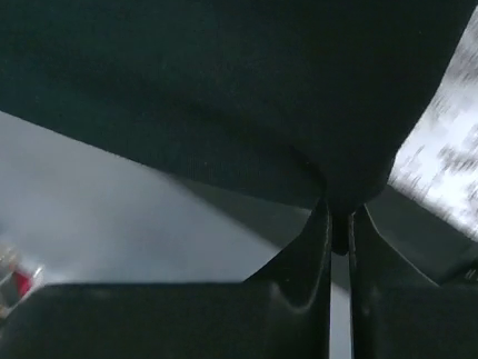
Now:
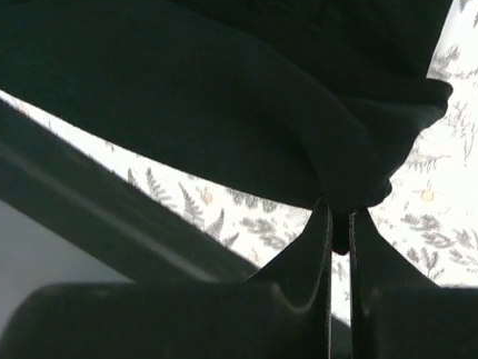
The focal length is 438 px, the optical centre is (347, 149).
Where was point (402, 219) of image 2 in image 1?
out of view
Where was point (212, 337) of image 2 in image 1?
on the gripper
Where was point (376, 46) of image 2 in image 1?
out of view
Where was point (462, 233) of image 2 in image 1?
out of view
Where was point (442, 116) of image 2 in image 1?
out of view
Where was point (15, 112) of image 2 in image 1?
out of view
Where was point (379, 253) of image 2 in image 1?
on the gripper
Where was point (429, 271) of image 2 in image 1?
out of view
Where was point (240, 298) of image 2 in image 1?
on the gripper
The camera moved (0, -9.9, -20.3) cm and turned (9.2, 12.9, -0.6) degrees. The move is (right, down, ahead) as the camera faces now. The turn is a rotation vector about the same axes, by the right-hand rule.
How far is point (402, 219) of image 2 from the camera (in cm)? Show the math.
In image 1: out of view, so can't triangulate
Depth by eye ≈ 35.0 cm
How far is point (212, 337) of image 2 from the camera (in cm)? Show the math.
In image 1: it moves with the camera, so can't triangulate
Depth by eye ≈ 3.2 cm
